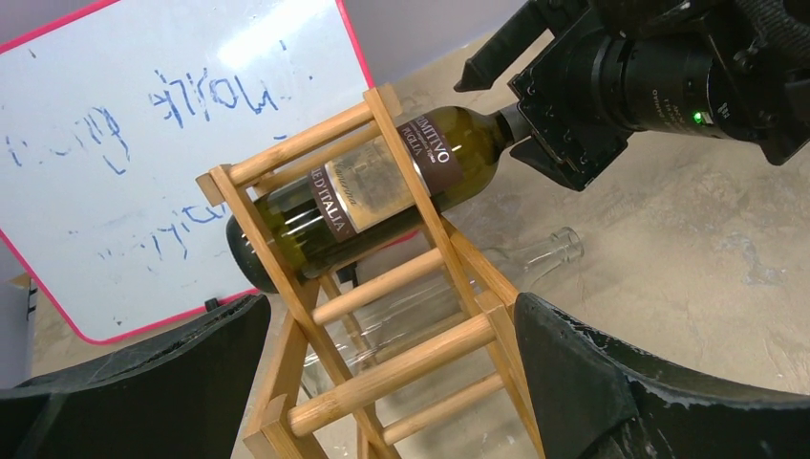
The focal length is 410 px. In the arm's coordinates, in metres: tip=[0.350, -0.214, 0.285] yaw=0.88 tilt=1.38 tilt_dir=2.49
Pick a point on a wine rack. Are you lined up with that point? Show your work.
Wine rack: pixel (285, 421)
Spot straight below the gripper: (456, 392)
Error right in the picture ≈ -0.054 m
Error up in the picture ≈ -0.034 m
Picture right, in the arm's axes = (cos(yaw), sin(yaw)) = (cos(0.88), sin(0.88)) = (0.637, 0.771)
Picture up, in the arm's axes = (-sin(yaw), cos(yaw)) = (-0.771, 0.637)
Move = error right · picture right + error up · picture up = -0.054 · (0.637, 0.771) + (-0.034) · (-0.771, 0.637) = (-0.008, -0.063) m
New position = tip + move = (0.350, -0.214) + (-0.008, -0.063) = (0.342, -0.277) m
Distance to move = √((-0.008)² + (-0.063)²) = 0.064 m
Lined up (within 0.02 m)? 0.064 ≥ 0.02, so no
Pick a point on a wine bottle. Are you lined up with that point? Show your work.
Wine bottle: pixel (341, 209)
Spot straight below the gripper: (456, 392)
Error right in the picture ≈ -0.053 m
Error up in the picture ≈ 0.094 m
Picture right, in the arm's axes = (cos(yaw), sin(yaw)) = (cos(0.88), sin(0.88)) = (0.637, 0.771)
Picture up, in the arm's axes = (-sin(yaw), cos(yaw)) = (-0.771, 0.637)
Move = error right · picture right + error up · picture up = -0.053 · (0.637, 0.771) + 0.094 · (-0.771, 0.637) = (-0.106, 0.019) m
New position = tip + move = (0.350, -0.214) + (-0.106, 0.019) = (0.244, -0.195) m
Distance to move = √((-0.106)² + 0.019²) = 0.108 m
Lined up (within 0.02 m)? 0.108 ≥ 0.02, so no
